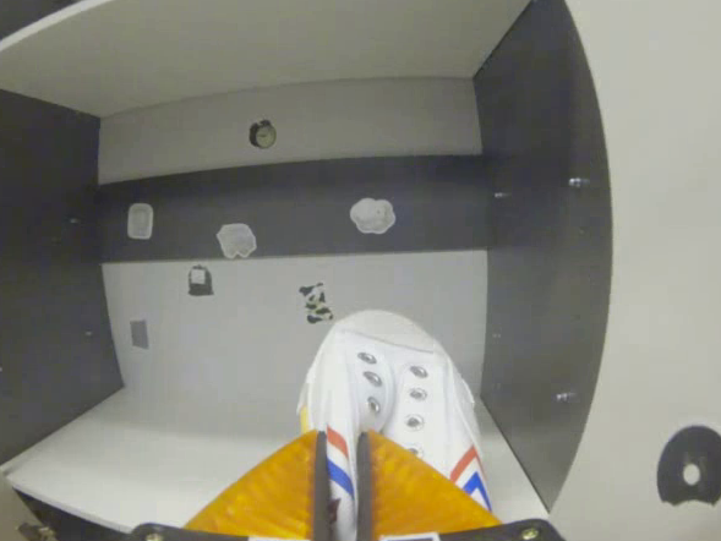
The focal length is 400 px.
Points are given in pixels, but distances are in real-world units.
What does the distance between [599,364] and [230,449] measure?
0.359m

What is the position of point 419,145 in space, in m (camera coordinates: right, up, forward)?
(0.070, 0.166, 0.434)

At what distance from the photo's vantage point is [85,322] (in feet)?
1.350

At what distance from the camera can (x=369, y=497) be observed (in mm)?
90

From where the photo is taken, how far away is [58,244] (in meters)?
0.363

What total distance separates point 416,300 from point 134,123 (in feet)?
1.481

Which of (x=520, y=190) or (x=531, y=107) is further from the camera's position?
(x=520, y=190)

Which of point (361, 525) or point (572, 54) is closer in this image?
point (361, 525)

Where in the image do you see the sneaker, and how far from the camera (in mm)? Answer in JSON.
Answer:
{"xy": [391, 397], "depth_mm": 163}

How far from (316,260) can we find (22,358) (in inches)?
14.33

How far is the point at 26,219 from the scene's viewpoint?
0.303 m

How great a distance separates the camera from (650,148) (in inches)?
4.81

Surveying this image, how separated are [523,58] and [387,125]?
7.95 inches

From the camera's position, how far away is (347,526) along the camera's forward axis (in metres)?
0.084

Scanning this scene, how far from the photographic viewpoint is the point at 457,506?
8.4 cm

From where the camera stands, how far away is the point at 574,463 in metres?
0.179

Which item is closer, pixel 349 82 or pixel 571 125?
pixel 571 125

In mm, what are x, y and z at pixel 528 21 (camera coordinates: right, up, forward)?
(134, 217, 226)
